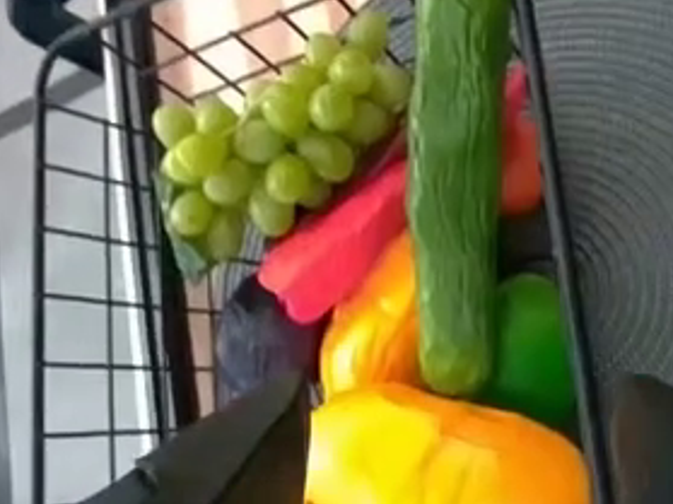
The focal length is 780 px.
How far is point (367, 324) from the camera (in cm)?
31.8
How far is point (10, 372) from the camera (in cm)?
177.8
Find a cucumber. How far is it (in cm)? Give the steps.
Position in the image: (457, 148)
Opposite edges: (408, 159), (500, 164)
Size in the image = √((500 - 408)² + (164 - 159)²) = 92 px
Physical size ≈ 3.2 cm
Distance = focal length × physical size / size in the image = 780 × 3.2 / 92 = 27.1 cm
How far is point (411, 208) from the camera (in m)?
0.280
